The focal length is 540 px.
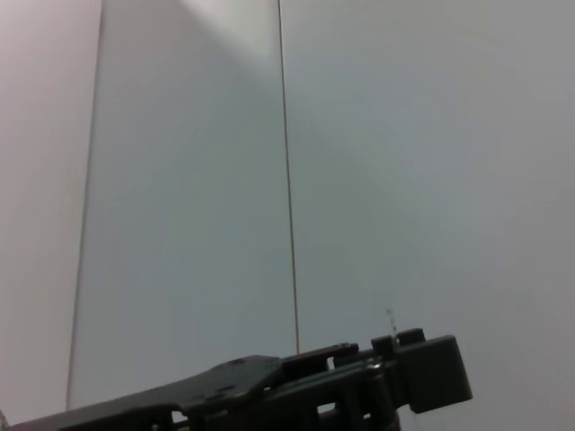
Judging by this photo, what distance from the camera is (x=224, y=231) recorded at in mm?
679

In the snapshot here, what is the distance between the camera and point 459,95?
0.555m

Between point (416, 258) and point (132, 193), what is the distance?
447mm

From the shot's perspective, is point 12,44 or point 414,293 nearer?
point 414,293

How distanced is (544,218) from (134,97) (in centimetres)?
62.5

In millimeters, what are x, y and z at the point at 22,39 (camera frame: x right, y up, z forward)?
(-406, 266, 821)

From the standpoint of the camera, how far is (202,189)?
28.28 inches

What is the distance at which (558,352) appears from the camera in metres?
0.447

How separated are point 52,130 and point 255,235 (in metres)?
0.400

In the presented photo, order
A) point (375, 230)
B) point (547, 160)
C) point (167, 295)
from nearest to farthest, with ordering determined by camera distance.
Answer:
1. point (547, 160)
2. point (375, 230)
3. point (167, 295)

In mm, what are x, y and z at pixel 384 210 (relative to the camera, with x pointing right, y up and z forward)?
(94, 6, 565)

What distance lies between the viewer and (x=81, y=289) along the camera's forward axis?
802 millimetres

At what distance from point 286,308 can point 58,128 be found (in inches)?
19.26

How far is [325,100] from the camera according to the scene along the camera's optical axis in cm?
64.6

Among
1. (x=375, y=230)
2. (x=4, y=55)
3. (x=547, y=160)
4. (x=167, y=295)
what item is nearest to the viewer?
(x=547, y=160)

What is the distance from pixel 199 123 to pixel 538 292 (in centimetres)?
48.7

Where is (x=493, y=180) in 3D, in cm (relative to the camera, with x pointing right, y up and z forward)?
(18.7, 3.4, 51.3)

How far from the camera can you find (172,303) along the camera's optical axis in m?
0.695

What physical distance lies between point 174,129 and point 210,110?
0.221 ft

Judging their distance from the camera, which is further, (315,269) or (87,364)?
(87,364)

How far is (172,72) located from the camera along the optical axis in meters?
0.817

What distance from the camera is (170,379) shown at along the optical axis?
2.181ft

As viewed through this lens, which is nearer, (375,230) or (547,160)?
(547,160)
